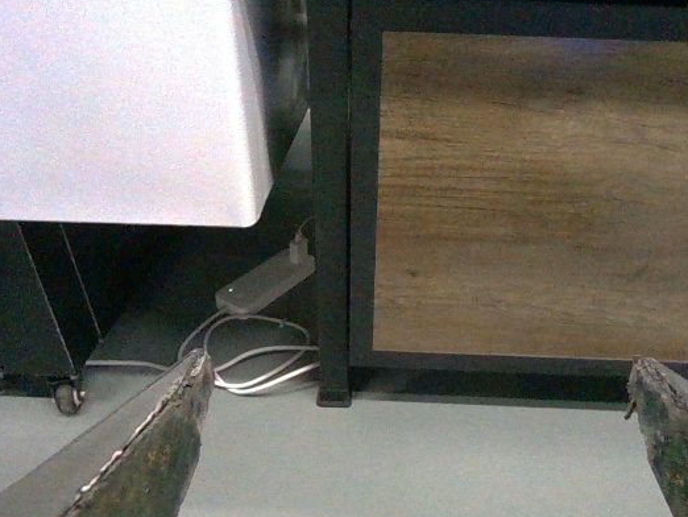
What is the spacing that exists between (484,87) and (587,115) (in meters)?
0.10

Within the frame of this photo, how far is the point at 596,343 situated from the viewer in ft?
2.11

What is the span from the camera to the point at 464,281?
61.1 cm

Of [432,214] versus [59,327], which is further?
[59,327]

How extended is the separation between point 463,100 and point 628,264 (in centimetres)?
27.2

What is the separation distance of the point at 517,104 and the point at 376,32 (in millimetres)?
148

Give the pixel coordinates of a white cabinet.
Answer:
[98,70]

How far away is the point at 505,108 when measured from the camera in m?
0.49

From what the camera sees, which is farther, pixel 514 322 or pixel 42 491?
pixel 514 322

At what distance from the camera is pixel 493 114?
0.50 metres

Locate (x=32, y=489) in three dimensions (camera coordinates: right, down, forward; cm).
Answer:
(-3.8, 2.8, 6.6)

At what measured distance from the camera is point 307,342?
857 millimetres

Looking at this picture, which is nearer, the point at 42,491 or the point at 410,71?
the point at 42,491

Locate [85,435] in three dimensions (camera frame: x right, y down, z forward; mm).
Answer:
(-36, 25, 75)

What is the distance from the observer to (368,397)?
2.566 ft

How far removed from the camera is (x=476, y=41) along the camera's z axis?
468 millimetres

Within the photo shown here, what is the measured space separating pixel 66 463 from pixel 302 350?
774mm

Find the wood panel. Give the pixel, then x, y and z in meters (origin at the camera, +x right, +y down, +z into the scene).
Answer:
(587, 190), at (0.252, -0.070, 0.530)

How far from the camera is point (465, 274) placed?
0.61 metres
